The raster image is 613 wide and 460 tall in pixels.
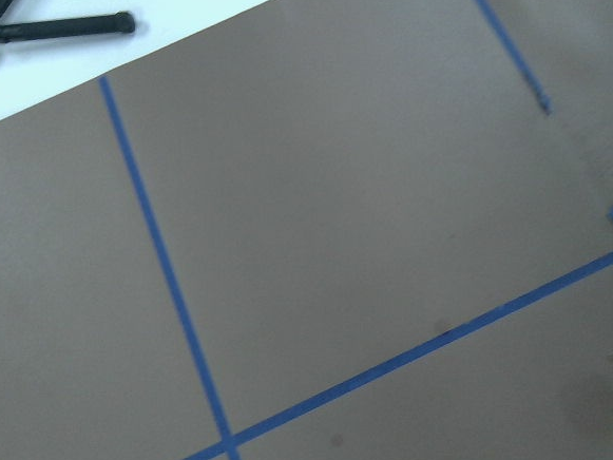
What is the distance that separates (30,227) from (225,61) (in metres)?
0.263

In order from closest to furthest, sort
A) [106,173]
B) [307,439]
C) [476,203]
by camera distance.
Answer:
1. [307,439]
2. [476,203]
3. [106,173]

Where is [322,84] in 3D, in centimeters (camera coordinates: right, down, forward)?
(1.7, -15.1, 51.2)

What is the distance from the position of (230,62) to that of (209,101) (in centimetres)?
5.0

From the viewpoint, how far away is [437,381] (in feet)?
1.408

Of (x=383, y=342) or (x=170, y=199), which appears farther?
(x=170, y=199)

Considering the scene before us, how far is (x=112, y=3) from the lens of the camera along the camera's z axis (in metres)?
0.678

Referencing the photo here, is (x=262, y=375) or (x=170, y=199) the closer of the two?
(x=262, y=375)

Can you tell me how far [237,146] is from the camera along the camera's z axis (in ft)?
1.644

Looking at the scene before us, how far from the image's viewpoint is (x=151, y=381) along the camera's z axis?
0.448 metres

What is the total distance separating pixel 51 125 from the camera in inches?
20.58

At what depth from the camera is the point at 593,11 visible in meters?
0.511

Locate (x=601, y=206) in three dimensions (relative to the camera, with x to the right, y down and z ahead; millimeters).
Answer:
(277, -22, 458)

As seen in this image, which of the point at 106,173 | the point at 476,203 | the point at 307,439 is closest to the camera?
the point at 307,439

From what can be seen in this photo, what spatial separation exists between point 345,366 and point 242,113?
0.273 metres

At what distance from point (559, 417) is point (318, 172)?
306 mm

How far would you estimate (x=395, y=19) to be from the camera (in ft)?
1.725

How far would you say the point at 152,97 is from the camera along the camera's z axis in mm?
522

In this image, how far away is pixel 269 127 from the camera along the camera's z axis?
504 millimetres

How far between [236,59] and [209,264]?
0.223 meters

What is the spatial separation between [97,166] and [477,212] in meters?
0.383

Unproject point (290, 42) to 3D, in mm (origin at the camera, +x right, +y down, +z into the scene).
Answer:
(-17, -201, 527)

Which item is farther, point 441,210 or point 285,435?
point 441,210
